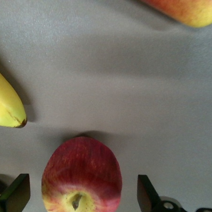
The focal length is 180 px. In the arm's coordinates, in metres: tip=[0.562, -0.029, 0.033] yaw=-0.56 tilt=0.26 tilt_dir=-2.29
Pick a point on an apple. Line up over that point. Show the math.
Apple: pixel (81, 181)
Going straight down, the gripper lands at: (83, 184)
Gap right in the image ~ 0.002 m
Gap up in the image ~ 0.024 m
Image right, in the arm's axes = (cos(yaw), sin(yaw)) = (cos(-0.56), sin(-0.56)) = (0.847, -0.531)
Image up, in the arm's axes = (-sin(yaw), cos(yaw)) = (0.531, 0.847)
Move = gap right * image right + gap up * image up = 0.002 * (0.847, -0.531) + 0.024 * (0.531, 0.847) = (0.014, 0.019) m
Goal = tip + move = (0.562, -0.029) + (0.014, 0.019) = (0.576, -0.010) m
Length of the move = sqrt(0.014**2 + 0.019**2) = 0.024 m
Already lined up (within 0.02 m)? 0.024 >= 0.02, so no
